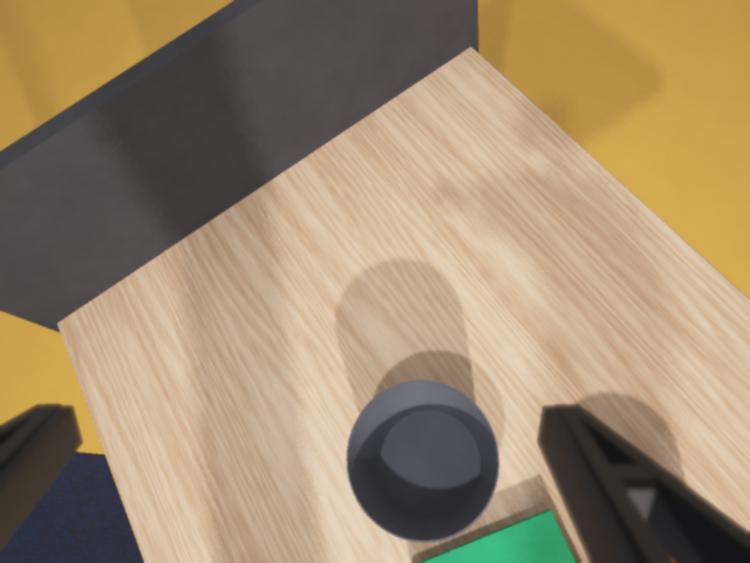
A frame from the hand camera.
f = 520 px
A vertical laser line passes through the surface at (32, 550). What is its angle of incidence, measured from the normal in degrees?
90 deg
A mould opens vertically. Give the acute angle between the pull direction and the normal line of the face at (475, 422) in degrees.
78 deg
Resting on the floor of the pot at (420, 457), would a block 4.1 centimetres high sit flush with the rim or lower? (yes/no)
yes
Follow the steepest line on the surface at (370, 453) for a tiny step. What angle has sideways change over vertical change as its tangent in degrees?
14 deg
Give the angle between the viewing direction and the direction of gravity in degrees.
25 deg
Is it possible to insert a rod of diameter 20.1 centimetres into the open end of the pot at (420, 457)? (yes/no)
no
